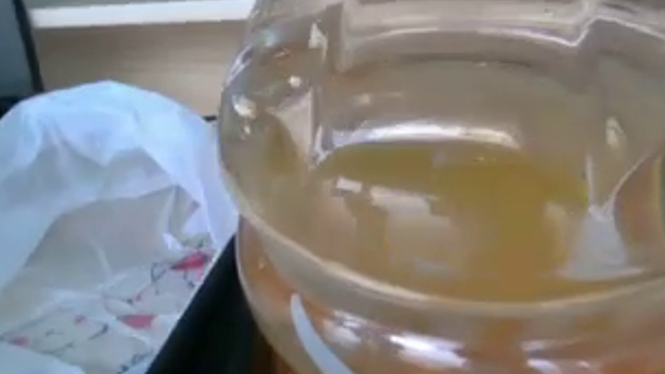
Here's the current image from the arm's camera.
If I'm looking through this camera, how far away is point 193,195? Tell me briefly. About 61.9cm.
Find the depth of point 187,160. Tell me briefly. The camera is 58.6cm from point 187,160.
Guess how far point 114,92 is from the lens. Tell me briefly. That's 60.3cm.
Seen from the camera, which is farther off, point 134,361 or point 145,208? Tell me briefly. Point 145,208 is further.
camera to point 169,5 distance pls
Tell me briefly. It's roughly 69.9cm from the lens.
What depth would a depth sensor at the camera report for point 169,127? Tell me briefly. The depth is 57.7cm.
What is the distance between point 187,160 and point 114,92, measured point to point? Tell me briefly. About 8.2cm, straight-line.
